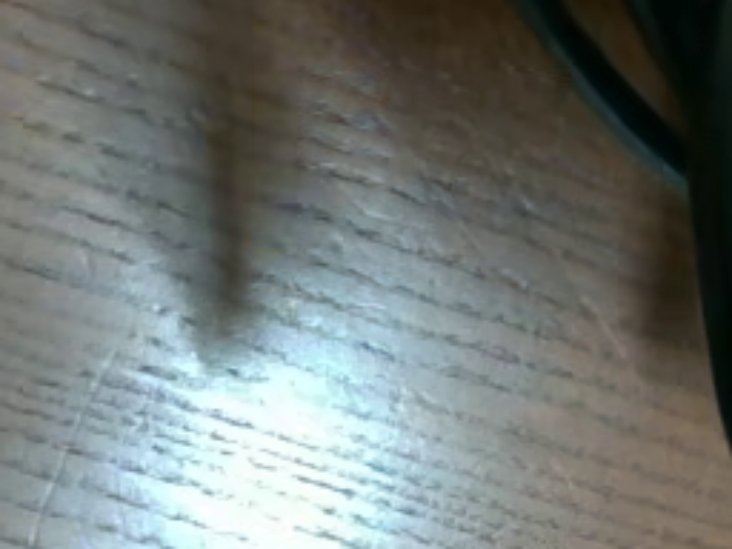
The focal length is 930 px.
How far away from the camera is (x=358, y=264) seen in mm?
112

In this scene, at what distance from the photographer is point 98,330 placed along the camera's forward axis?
4.58 inches

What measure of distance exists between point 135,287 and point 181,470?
0.03 m

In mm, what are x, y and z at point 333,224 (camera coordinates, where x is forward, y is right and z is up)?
(110, -4, 6)

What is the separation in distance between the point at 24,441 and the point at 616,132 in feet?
0.28

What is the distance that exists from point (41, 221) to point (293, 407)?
0.126 ft

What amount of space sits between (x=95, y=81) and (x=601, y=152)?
0.187 ft

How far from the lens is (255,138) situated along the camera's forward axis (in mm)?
106

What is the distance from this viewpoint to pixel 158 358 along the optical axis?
118 millimetres

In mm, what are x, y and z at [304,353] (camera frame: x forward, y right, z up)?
(117, -8, -10)

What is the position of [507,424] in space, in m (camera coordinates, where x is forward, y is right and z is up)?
(0.120, 0.019, -0.020)

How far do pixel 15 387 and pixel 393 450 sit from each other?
0.05m

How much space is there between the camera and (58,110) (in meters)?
0.10

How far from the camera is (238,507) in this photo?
12.7 cm

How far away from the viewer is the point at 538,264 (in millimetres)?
111

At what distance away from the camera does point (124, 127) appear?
0.347ft

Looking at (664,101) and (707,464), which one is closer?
(664,101)

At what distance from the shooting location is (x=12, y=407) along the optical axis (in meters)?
0.12

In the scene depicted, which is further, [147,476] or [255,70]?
[147,476]
